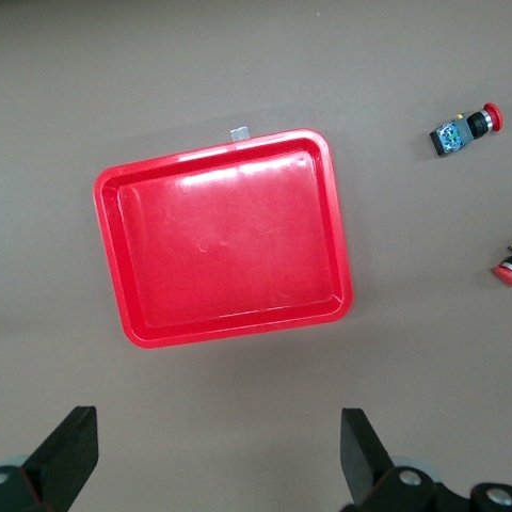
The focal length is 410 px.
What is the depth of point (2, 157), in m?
0.612
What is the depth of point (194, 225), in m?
0.596
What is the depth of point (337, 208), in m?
0.549
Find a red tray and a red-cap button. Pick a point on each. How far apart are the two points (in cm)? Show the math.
Red tray: at (225, 240), depth: about 59.4 cm
Red-cap button: at (510, 277), depth: about 54.0 cm
Gap across the image: about 38.1 cm
Depth gap = 59.4 - 54.0 = 5.4 cm
Total distance = sqrt(gap across the image^2 + depth gap^2) = sqrt(38.1^2 + 5.4^2) = 38.5 cm
